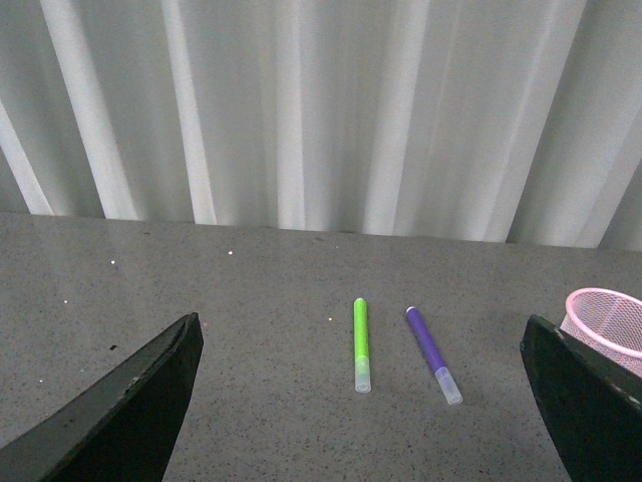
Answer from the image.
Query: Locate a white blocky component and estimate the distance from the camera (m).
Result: I can't spot any white blocky component.
Query: Camera-to-spot at <612, 423> range? I need it in m.
Result: Approx. 0.072 m.
Query: Let me know the depth of the spot at <79, 87>. I need it in m.
Result: Approx. 0.552 m.
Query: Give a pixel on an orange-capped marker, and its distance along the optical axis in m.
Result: The camera can't see the orange-capped marker from here.
Query: At which pixel can you see the purple pen, and how far away, in m?
Result: <432, 351>, 0.440 m
